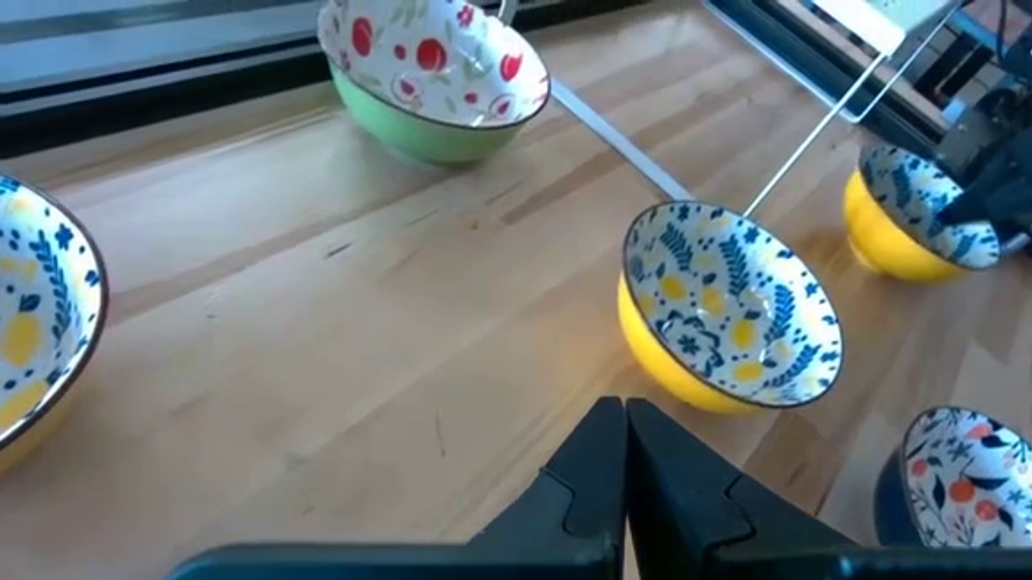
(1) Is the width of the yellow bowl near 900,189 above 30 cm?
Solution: No.
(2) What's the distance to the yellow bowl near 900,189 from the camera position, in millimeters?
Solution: 463 mm.
